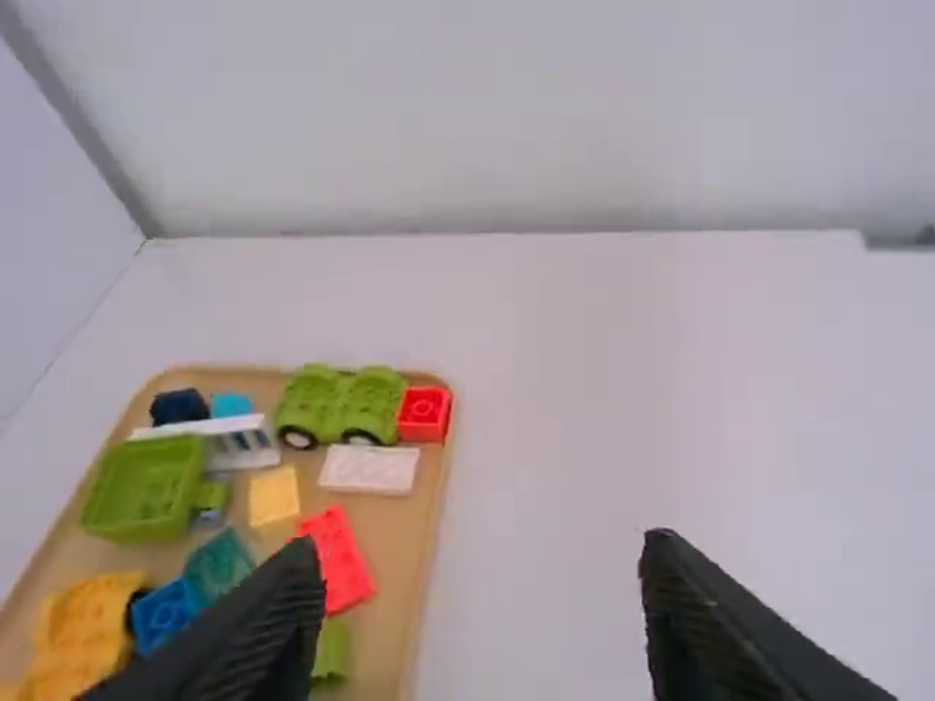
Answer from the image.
Prompt: Always grabbing the rightmost remaining item in view, which of the red block at 425,414 or the yellow block at 273,498 gets picked second?
Response: the yellow block

Prompt: Is pulling the red block at 425,414 to the left in the photo a way to move it away from the yellow block at 273,498?
Response: no

